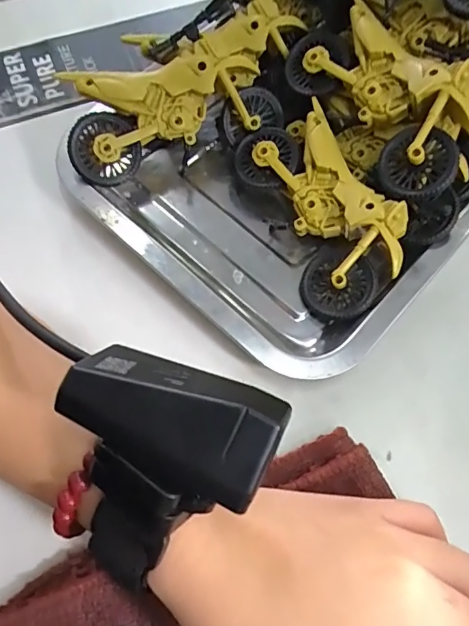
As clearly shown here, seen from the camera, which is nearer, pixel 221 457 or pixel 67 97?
pixel 221 457

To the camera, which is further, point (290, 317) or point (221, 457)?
point (290, 317)

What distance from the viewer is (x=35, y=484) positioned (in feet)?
0.587

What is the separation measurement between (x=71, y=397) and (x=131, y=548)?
55mm

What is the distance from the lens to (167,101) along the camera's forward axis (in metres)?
0.260

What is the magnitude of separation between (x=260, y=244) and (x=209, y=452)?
0.162 meters

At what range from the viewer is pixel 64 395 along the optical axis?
154mm

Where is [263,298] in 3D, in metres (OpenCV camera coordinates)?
(0.016, -0.008, 0.261)

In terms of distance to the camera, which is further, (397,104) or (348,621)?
(397,104)

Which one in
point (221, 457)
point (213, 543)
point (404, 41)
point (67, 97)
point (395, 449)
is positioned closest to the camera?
point (221, 457)

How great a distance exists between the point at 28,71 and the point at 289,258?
0.204 m

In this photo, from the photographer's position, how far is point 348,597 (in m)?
0.154

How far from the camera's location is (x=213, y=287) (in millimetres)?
251

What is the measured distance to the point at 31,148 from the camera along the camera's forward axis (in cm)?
30.4

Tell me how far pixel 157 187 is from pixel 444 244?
164mm

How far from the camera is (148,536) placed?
15.4cm

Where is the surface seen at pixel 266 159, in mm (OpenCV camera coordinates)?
(17, -84, 267)

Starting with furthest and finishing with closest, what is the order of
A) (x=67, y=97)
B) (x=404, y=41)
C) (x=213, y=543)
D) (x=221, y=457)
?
1. (x=67, y=97)
2. (x=404, y=41)
3. (x=213, y=543)
4. (x=221, y=457)

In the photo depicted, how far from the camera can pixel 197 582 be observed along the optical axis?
0.530 feet

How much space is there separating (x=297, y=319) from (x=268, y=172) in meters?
0.084

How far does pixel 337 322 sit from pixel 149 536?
0.143m

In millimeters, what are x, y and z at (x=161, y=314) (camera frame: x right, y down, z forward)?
(-39, 1, 258)

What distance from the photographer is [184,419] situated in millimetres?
145
